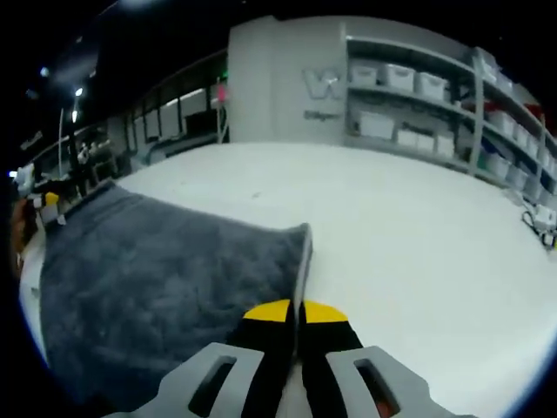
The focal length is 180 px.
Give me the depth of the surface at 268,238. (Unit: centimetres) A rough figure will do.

18

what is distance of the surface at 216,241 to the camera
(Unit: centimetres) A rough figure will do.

18

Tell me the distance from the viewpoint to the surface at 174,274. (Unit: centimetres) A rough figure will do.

13

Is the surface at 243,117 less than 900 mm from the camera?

no

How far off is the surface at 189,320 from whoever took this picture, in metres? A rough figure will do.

0.10

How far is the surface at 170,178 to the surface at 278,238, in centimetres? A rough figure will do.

40

